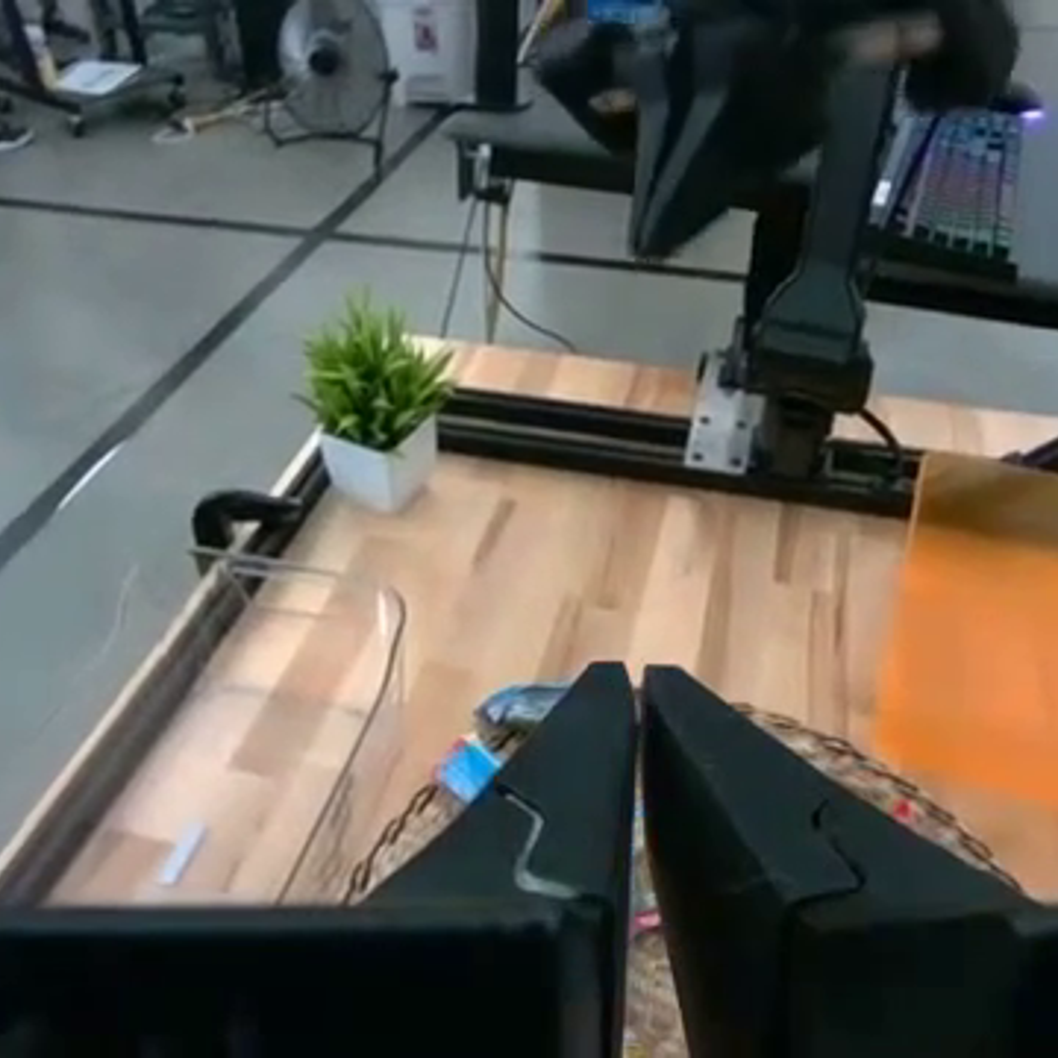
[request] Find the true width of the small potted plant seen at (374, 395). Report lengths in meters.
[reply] About 0.094 m.
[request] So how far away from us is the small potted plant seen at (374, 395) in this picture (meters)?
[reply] About 0.681 m.
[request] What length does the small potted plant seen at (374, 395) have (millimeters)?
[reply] About 144 mm.
